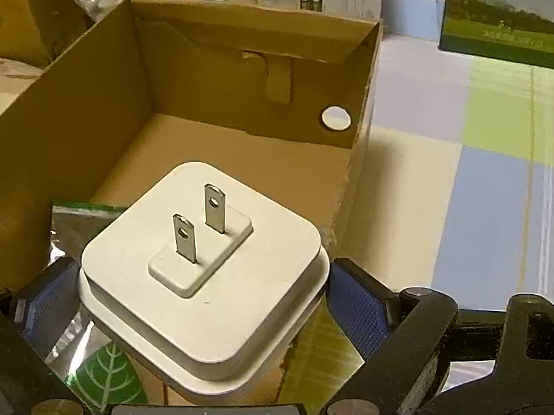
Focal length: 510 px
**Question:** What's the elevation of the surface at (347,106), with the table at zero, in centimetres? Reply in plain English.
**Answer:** Measured up from the table, the surface at (347,106) is at 4.9 cm.

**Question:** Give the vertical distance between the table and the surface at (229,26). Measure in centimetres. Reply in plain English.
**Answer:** Relative to the table, the height of the surface at (229,26) is 11.2 cm.

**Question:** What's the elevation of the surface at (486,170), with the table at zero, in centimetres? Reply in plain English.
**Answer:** The surface at (486,170) is 0.0 cm above the table.

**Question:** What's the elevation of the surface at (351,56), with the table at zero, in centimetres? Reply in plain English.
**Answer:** The surface at (351,56) is 10.0 cm above the table.

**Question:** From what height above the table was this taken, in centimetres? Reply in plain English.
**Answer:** The camera is 30.5 cm above the table.

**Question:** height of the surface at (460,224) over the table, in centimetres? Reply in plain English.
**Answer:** Relative to the table, the height of the surface at (460,224) is 0.0 cm.

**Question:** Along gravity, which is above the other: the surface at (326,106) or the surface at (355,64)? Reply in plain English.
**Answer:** Of the surface at (326,106) and the surface at (355,64), the surface at (355,64) is higher.

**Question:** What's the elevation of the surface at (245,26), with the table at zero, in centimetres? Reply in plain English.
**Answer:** The surface at (245,26) is 11.4 cm above the table.

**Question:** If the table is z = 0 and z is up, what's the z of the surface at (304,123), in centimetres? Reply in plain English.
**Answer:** Relative to the table, the height of the surface at (304,123) is 2.5 cm.

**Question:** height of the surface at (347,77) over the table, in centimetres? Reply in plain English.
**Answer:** Measured up from the table, the surface at (347,77) is at 8.0 cm.

